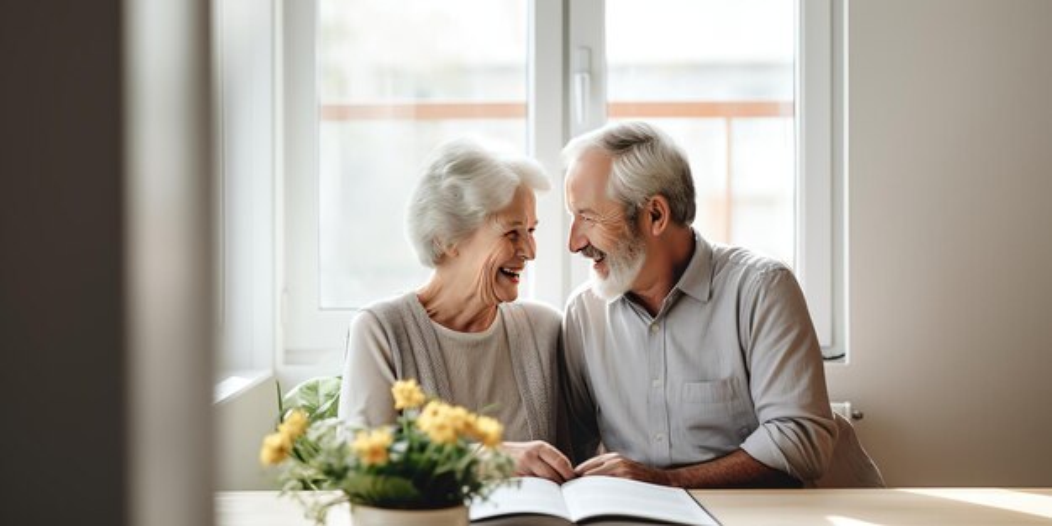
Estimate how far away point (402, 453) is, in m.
1.205
